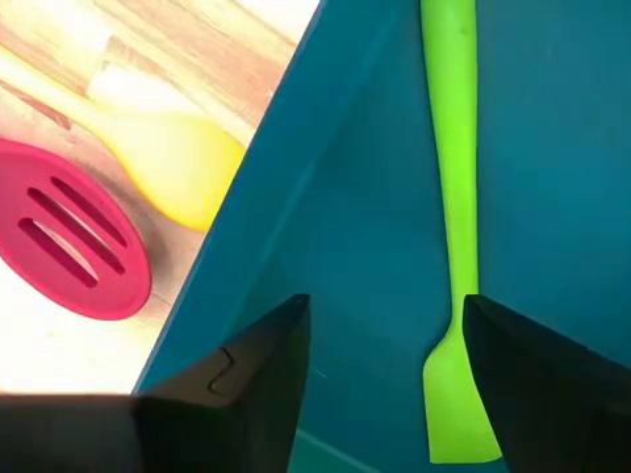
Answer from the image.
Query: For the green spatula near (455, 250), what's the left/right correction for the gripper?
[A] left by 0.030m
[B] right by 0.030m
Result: [B]
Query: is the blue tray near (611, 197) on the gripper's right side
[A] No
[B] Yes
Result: [B]
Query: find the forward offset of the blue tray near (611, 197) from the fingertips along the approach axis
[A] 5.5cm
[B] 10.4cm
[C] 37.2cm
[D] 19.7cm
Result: [A]
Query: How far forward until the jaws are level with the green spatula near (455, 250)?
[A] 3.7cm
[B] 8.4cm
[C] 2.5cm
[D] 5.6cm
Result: [D]
